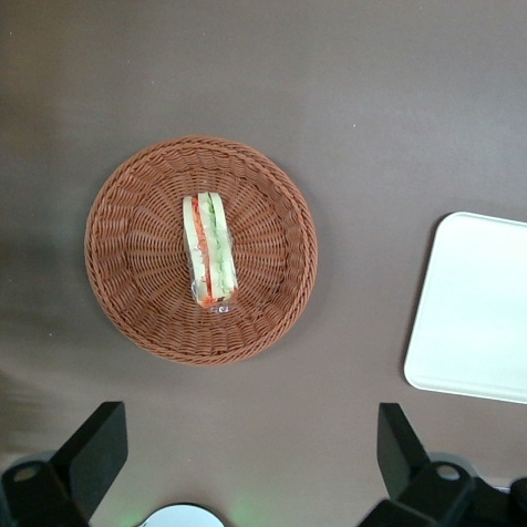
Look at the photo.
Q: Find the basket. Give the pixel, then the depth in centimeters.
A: column 135, row 288, 58.7 centimetres
